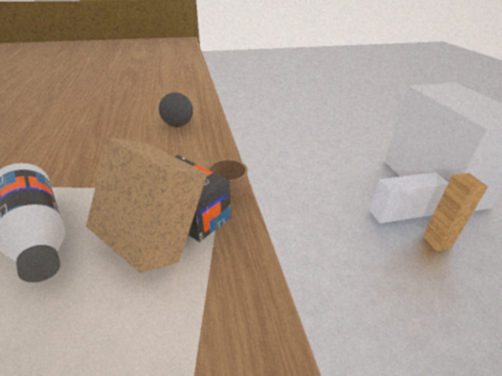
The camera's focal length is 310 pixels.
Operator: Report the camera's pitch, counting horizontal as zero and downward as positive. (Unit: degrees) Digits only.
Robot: 37
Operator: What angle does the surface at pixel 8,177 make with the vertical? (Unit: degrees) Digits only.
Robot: 79
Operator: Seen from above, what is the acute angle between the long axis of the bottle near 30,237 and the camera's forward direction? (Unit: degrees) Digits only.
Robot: 36
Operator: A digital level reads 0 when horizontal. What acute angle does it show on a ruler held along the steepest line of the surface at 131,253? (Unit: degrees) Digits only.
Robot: 59
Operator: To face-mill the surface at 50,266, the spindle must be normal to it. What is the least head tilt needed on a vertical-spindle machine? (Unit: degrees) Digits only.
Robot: 90
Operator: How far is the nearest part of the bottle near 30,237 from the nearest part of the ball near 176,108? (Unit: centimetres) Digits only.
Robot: 19.7
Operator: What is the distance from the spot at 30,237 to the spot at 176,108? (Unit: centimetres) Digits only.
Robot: 29.3
